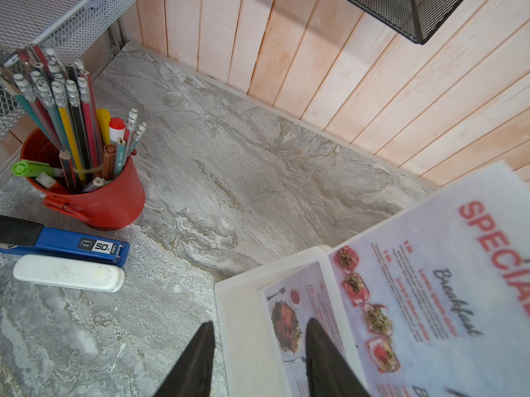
Q1. Relative to the red pencil cup at pixel (102, 202), is a rightward gripper move in the camera view a move away from or toward it?
A1. away from

Q2. If the blue stapler at pixel (50, 242) were nudged away from the picture's centre line, which way would it travel, right or left?
A2. left

Q3. Would a small move of the gripper to the camera's right take it farther from the red pencil cup at pixel (102, 202)?
A3. yes

